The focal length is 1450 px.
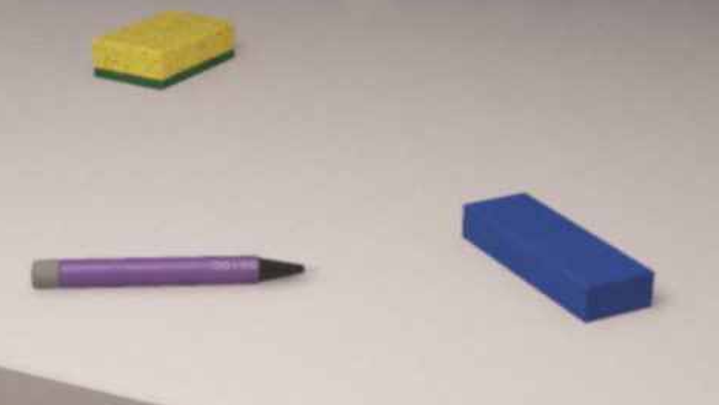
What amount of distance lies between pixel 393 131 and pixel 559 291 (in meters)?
0.24

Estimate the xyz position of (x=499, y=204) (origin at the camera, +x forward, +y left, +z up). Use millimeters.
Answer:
(718, -69, -1)

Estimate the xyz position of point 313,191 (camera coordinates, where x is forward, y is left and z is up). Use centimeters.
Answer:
(77.8, 2.5, 0.6)

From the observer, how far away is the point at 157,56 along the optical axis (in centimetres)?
92.1

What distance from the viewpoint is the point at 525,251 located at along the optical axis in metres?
0.68

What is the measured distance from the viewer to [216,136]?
0.85 meters

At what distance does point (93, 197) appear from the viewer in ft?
2.51

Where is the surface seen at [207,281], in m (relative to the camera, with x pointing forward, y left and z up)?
(0.664, 0.070, -0.036)

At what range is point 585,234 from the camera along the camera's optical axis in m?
0.69

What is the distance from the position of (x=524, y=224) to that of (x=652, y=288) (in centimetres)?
7.3

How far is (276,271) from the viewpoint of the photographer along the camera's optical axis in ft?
2.19

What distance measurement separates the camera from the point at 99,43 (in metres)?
0.94

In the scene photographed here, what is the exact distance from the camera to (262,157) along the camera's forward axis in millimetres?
823

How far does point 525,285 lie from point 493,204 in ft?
0.19

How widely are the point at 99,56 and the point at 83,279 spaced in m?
0.32

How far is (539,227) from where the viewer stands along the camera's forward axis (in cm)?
69.3
